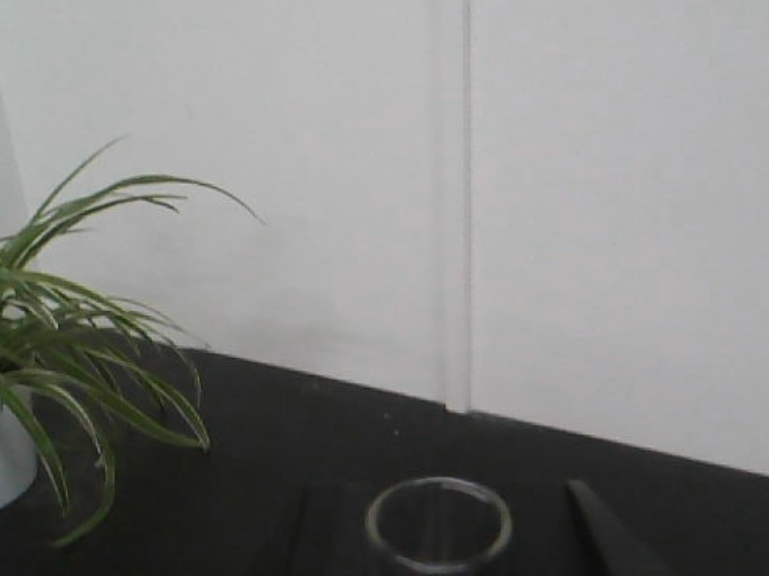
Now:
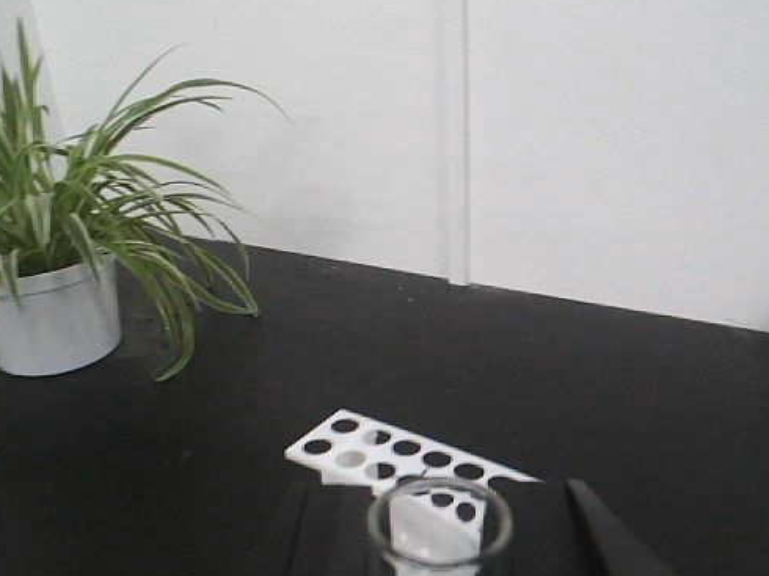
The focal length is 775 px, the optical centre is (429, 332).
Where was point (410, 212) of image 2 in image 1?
[401, 325]
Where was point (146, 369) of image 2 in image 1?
[55, 523]
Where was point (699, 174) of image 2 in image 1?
[753, 293]
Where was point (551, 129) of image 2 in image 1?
[567, 233]
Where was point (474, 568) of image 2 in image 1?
moved
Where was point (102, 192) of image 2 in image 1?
[15, 305]
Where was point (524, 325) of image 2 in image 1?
[534, 473]
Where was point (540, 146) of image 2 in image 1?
[554, 253]
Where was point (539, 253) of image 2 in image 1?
[553, 379]
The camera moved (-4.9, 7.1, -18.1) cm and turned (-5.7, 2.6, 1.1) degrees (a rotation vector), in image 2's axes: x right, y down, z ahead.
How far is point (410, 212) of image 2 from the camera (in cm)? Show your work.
Match in image 1: (401, 325)
Lens distortion: small
With the camera's turn undone = (401, 325) rotated by (5.7, -2.6, -1.1) degrees = (365, 248)
Shift in x = 365 − 410 = -45 px
Pixels from centre = 365 − 429 = -64 px
Depth = (focal length × move right − pixels from centre × move ahead) ÷ shift = (775 × (-4.9) − (-64) × (-18.1)) ÷ (-45) = (-3797.5 − 1158.4) ÷ (-45) = -4955.9 ÷ (-45) = 110.1 cm
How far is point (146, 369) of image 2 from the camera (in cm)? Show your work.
Match in image 1: (55, 523)
Lens distortion: small
With the camera's turn undone = (55, 523) rotated by (5.7, -2.6, -1.1) degrees = (22, 454)
Shift in x = 22 − 146 = -124 px
Pixels from centre = 22 − 429 = -407 px
Depth = (focal length × move right − pixels from centre × move ahead) ÷ shift = (775 × (-4.9) − (-407) × (-18.1)) ÷ (-124) = (-3797.5 − 7366.7) ÷ (-124) = -11164.2 ÷ (-124) = 90.0 cm
